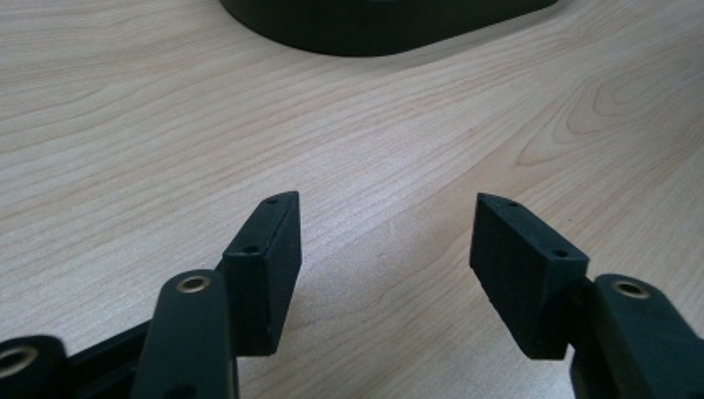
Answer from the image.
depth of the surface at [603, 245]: 145 millimeters.
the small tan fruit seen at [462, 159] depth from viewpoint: Not visible.
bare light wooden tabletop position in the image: [349, 142]
